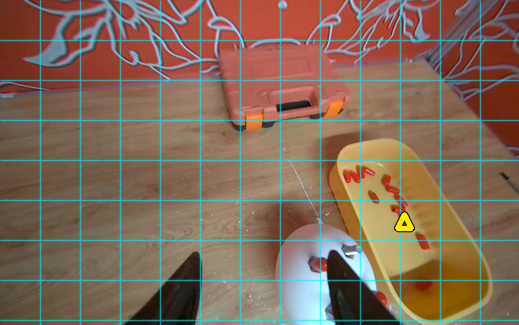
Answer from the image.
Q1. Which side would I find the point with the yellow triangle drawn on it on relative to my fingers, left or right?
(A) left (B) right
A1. B

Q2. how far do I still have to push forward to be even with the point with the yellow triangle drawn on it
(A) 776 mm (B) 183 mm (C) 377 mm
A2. B

